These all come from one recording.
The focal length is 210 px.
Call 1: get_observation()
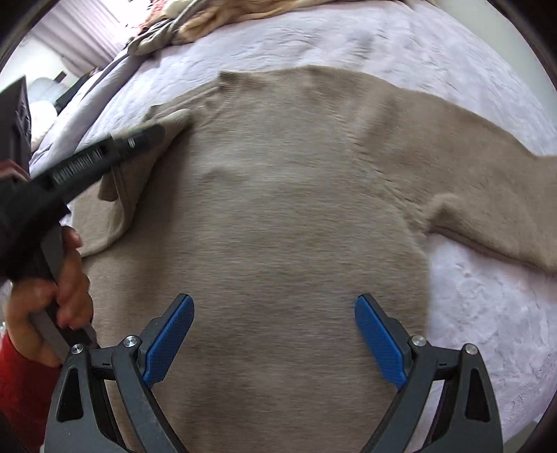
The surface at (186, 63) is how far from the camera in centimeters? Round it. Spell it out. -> Twenty-six centimetres
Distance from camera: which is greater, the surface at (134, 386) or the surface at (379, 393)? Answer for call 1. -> The surface at (379, 393)
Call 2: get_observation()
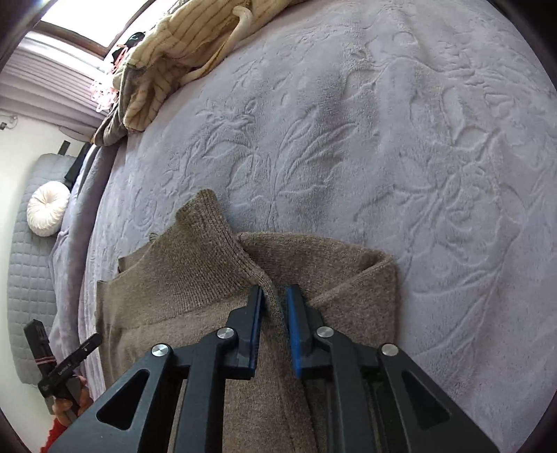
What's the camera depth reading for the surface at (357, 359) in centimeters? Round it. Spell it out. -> Six centimetres
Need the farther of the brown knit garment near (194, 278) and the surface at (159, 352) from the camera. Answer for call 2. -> The brown knit garment near (194, 278)
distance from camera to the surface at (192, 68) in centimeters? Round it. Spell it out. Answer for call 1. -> Twenty-five centimetres
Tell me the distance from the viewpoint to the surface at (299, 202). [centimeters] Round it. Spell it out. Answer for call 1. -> Fifteen centimetres
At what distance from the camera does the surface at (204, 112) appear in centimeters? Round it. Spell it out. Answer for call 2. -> Nineteen centimetres
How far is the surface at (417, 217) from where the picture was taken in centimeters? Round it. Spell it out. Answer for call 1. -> Twelve centimetres
